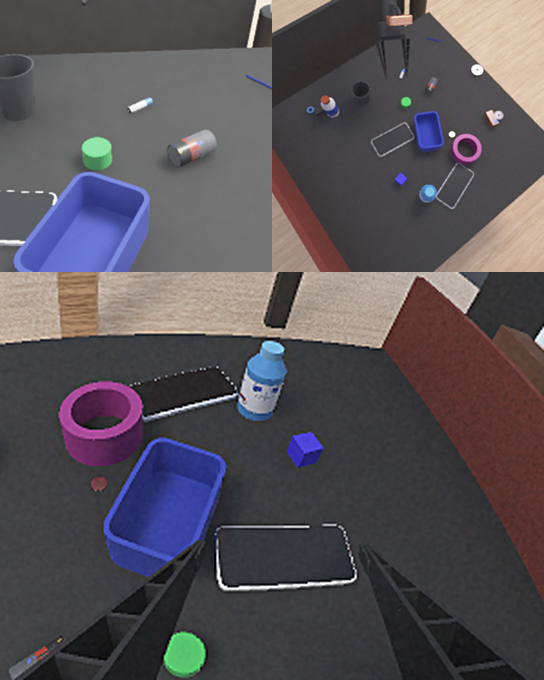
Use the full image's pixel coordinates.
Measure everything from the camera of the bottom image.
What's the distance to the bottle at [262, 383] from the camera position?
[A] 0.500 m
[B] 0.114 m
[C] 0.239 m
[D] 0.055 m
A
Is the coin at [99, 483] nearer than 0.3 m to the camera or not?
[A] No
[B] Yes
A
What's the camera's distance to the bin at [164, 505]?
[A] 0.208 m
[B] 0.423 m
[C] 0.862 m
B
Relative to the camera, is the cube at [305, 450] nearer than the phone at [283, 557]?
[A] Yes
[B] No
B
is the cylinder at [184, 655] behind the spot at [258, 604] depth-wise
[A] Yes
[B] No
B
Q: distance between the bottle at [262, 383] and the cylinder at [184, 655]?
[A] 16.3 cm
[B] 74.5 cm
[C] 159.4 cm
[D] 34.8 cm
D
